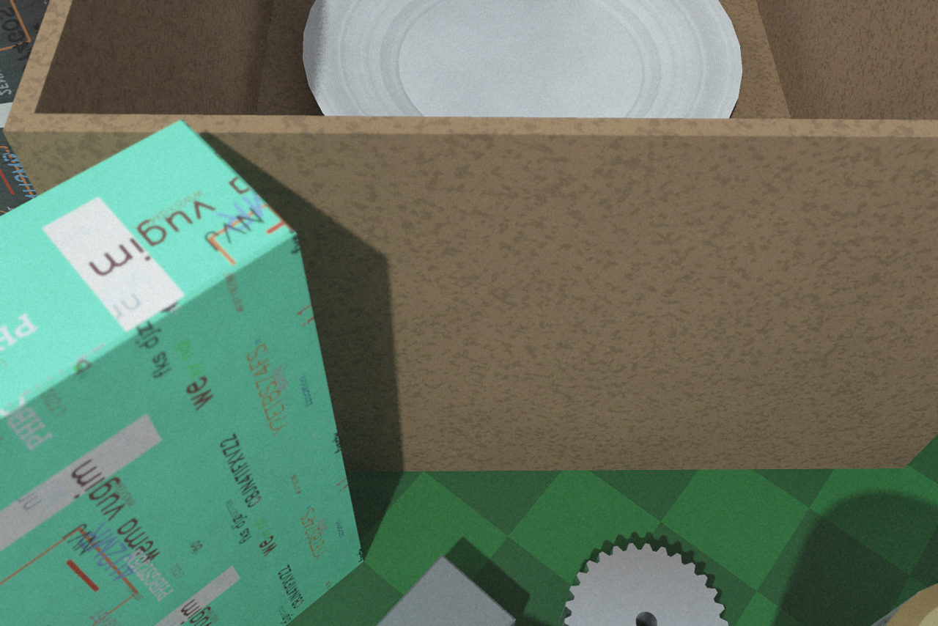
distance from camera to pixel (912,387) (millimetres)? Return JSON.
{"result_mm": 288}
Quick check: how far is pixel (640,89) from pixel (383,193) (millimetres)? Return JSON.
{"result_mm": 262}
From where the camera sits, does pixel (719,298) lie nearer than pixel (640,89)? Return JSON.
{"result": true}
Distance between pixel (117,538) and pixel (912,387) please
I need it in millimetres. Return JSON.
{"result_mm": 233}
I'm trying to figure out if pixel (270,51) or pixel (6,75) is closer to the camera. Which? Return JSON.
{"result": "pixel (6,75)"}
need distance pixel (719,298) to pixel (6,75)
I need it in millimetres. Return JSON.
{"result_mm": 209}
